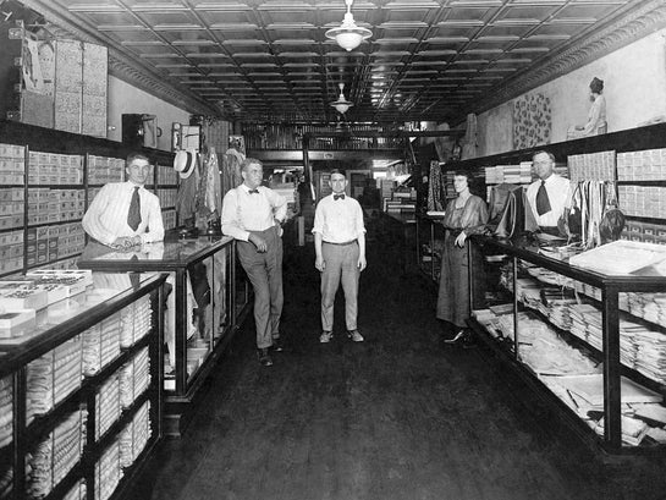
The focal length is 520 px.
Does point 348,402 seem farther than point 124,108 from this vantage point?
No

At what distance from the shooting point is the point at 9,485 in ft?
4.31

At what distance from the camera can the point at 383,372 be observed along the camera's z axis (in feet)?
12.9

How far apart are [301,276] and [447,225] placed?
388 cm

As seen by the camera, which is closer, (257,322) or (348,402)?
(348,402)

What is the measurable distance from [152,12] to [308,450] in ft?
14.6

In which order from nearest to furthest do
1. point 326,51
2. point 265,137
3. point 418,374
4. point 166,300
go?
1. point 166,300
2. point 418,374
3. point 326,51
4. point 265,137

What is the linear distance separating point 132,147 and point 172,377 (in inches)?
161

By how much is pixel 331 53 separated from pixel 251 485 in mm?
5497

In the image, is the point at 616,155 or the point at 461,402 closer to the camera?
the point at 461,402

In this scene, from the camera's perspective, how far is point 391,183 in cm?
1735

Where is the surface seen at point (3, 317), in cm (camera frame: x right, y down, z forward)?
(-92, 19, 144)

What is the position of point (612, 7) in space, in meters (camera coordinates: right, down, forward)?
(2.67, -2.31, 4.97)

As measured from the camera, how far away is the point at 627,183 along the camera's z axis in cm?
478

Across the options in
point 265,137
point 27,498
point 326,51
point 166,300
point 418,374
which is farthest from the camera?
point 265,137

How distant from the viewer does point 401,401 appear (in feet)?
11.0

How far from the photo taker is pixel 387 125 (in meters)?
14.2

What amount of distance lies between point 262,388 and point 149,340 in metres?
1.35

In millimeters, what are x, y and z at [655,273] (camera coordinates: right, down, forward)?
(1393, 101, 2253)

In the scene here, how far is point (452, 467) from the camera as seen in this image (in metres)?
2.49

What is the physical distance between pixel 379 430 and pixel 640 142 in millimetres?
3447

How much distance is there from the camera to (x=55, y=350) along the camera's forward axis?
63.2 inches

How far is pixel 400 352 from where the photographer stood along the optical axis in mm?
4428
